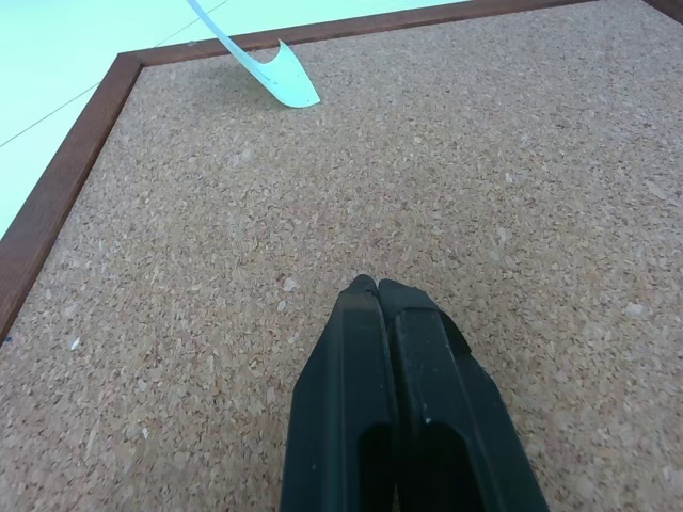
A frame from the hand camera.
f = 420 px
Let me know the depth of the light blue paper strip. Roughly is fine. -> Around 19 centimetres.
